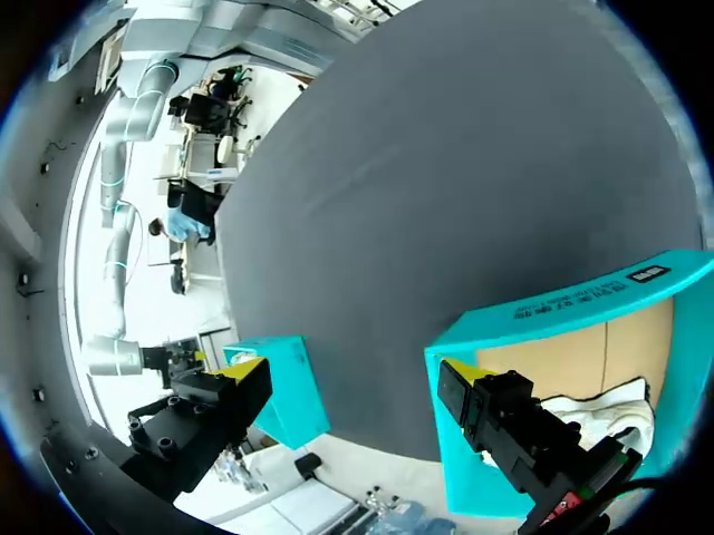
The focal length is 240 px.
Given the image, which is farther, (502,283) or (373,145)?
(373,145)

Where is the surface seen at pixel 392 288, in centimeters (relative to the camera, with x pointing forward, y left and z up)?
(39.8, -6.3, -2.6)

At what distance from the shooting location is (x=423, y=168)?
334 mm

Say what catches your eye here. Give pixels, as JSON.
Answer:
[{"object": "shoe", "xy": [608, 407]}]

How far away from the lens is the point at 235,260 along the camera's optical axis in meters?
0.89

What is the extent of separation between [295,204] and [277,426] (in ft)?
2.23

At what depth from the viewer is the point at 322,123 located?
0.47 metres

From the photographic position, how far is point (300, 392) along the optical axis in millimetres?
543

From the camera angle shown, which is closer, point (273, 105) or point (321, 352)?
point (321, 352)

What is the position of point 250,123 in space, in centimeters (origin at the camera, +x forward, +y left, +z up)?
(252.9, 143.8, 206.1)

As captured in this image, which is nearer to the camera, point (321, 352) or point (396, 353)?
point (396, 353)

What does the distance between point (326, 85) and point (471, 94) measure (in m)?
0.38

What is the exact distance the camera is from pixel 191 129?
2454 mm

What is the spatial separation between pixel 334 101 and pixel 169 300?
10.199 ft

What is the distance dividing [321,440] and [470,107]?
9.148 ft

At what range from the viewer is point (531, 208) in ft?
0.77

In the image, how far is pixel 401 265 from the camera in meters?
0.38

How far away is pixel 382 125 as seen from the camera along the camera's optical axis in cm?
37.1
